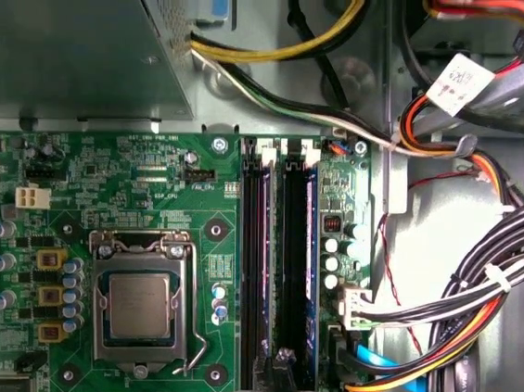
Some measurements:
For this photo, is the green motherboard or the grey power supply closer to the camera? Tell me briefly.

the grey power supply

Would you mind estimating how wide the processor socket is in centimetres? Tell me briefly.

About 3 centimetres.

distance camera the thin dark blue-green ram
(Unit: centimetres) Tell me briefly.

Somewhere near 17 centimetres.

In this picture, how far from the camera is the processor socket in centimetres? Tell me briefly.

The processor socket sits about 18 centimetres away.

